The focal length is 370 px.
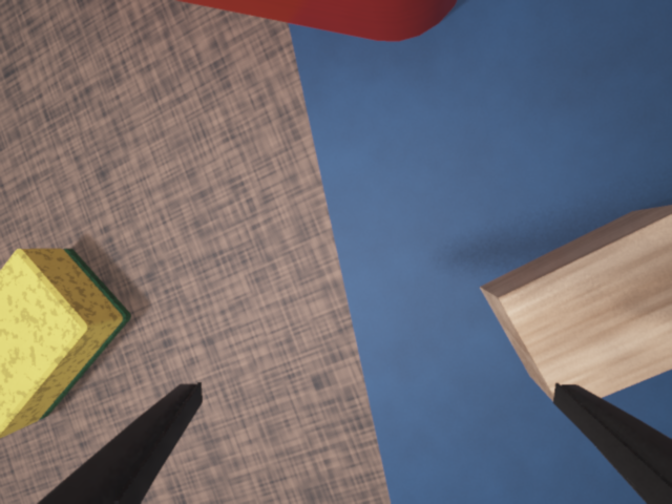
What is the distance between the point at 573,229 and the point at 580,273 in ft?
0.158

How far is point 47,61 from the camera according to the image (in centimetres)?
23.8

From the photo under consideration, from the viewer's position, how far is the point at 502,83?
18.3 cm

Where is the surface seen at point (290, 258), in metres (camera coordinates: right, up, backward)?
(-0.025, -0.004, -0.207)

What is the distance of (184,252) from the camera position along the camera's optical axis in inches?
8.67

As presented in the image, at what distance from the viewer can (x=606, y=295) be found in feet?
0.453

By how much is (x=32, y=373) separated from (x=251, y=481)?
13.4 cm

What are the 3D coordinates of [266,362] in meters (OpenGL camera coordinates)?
(-0.040, -0.063, -0.211)

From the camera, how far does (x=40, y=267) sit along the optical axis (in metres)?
0.204

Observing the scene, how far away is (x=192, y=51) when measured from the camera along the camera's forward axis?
0.217m

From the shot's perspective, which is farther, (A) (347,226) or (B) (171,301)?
(B) (171,301)

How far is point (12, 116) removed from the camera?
24.4 centimetres

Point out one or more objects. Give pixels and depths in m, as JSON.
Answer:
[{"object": "sponge", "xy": [49, 331], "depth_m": 0.198}, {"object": "block", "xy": [593, 306], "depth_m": 0.139}]

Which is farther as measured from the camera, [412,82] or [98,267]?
[98,267]

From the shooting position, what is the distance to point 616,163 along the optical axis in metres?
0.174

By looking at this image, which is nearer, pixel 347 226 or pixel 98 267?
pixel 347 226

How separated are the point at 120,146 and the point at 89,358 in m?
0.130

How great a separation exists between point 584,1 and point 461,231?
12.1 centimetres
